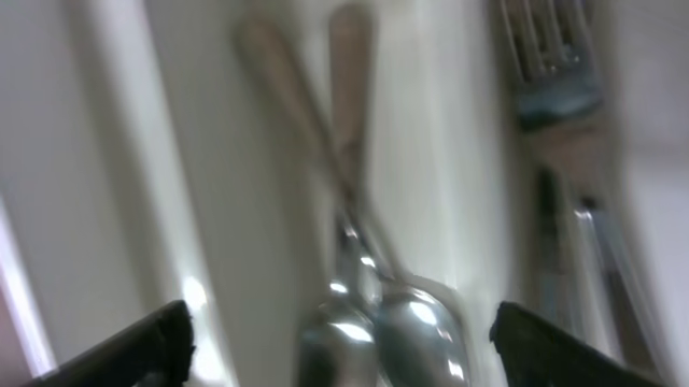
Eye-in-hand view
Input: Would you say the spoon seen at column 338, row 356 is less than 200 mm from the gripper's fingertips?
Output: Yes.
